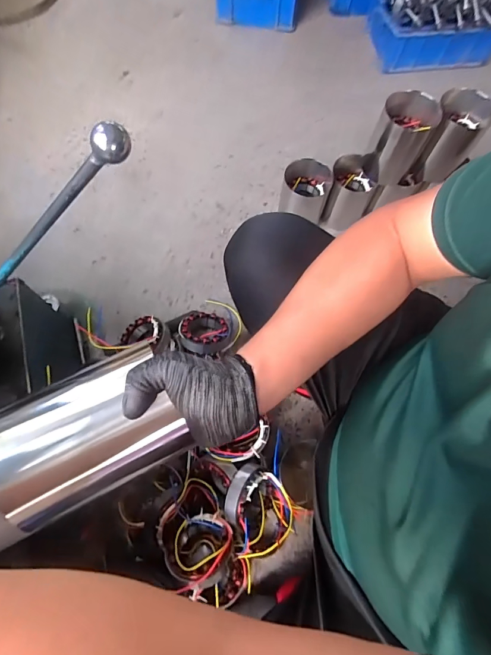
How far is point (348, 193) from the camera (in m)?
0.954
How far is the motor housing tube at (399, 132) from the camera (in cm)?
86.7
